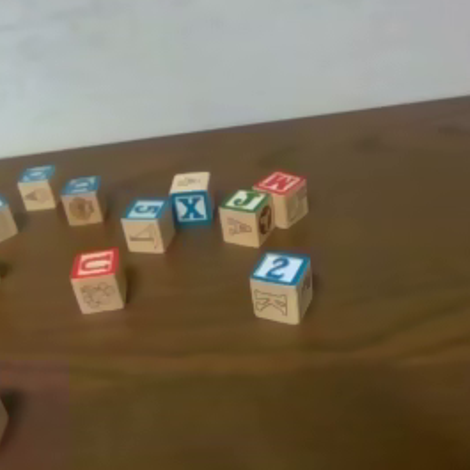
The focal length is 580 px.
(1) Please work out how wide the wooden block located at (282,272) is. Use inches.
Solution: about 1.4 inches
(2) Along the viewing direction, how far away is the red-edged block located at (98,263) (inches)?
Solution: about 15.2 inches
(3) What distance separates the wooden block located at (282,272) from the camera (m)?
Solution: about 0.342 meters
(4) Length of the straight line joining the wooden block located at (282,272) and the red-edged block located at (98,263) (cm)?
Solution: about 12.3 centimeters
